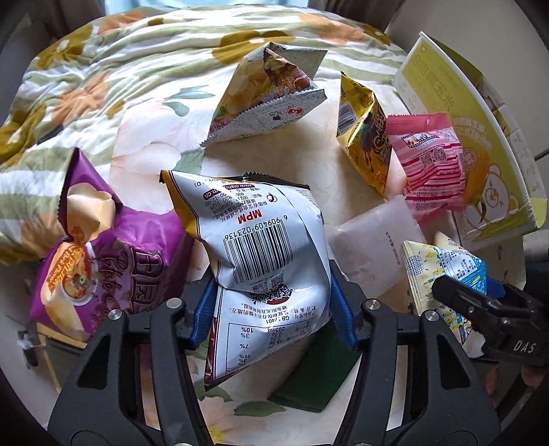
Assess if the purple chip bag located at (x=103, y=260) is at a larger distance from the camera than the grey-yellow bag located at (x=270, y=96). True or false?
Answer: False
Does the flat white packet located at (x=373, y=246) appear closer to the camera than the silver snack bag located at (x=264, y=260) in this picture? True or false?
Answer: False
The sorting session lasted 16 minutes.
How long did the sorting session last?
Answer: The sorting session lasted 16 minutes.
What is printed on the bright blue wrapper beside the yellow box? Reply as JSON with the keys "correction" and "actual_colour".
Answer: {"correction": "The wrapper beside the yellow box is not bright blue.", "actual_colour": "pink"}
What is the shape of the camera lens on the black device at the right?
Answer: The lens is round.
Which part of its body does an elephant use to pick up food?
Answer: An elephant picks up food with its trunk.
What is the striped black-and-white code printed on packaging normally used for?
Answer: Scanning to identify a product
